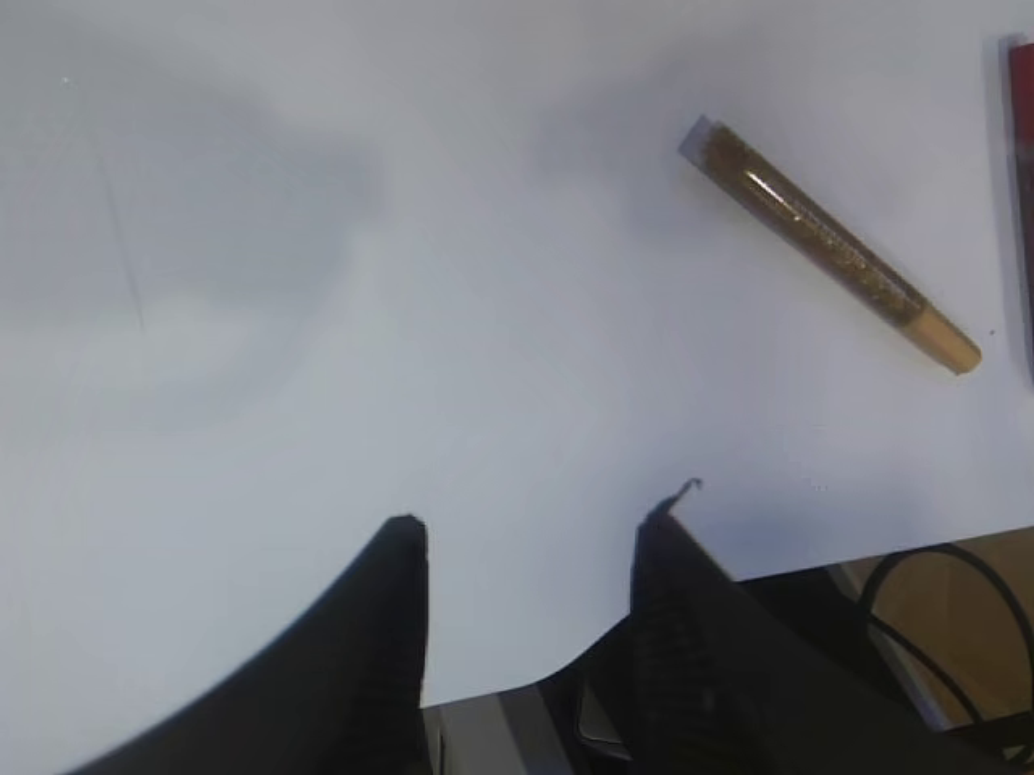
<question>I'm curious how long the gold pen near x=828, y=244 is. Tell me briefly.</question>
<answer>Approximately 13.6 cm.</answer>
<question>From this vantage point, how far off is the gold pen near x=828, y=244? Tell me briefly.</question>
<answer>26.6 cm from the camera.</answer>
